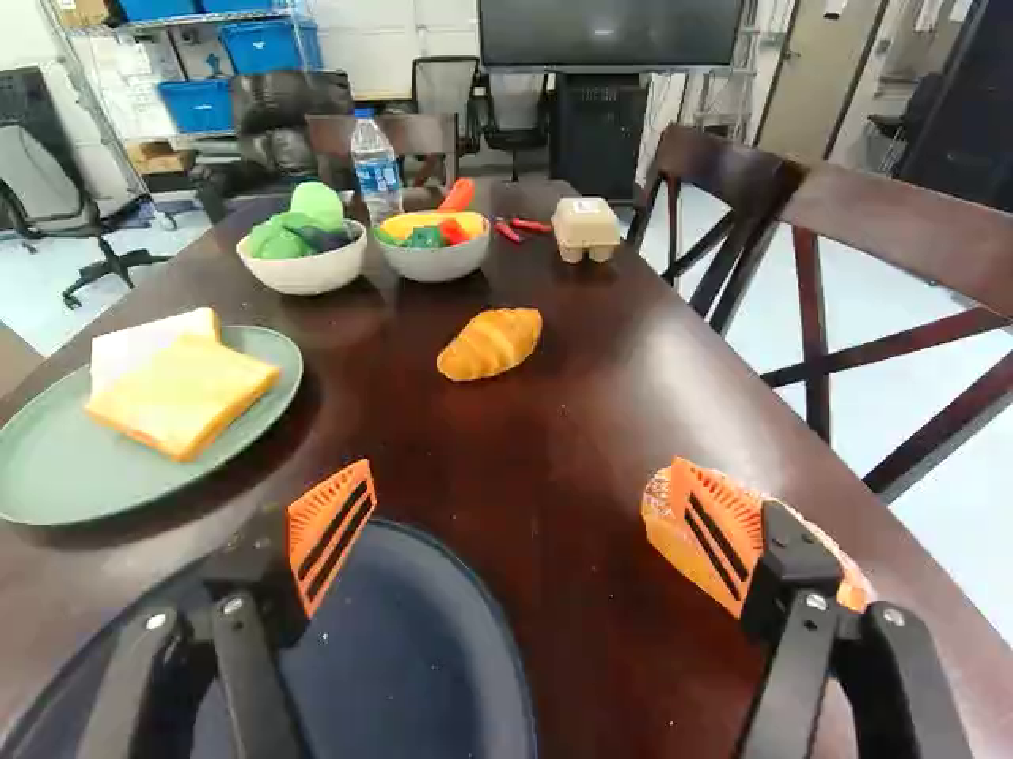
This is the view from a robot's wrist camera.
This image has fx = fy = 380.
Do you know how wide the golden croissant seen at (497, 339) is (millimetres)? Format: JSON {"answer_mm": 65}
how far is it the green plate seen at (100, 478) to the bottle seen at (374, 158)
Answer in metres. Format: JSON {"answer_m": 0.446}
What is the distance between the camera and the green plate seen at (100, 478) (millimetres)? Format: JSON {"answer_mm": 263}
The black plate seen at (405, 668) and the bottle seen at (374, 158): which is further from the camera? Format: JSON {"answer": "bottle"}
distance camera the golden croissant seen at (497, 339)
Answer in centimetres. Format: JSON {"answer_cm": 37.5}
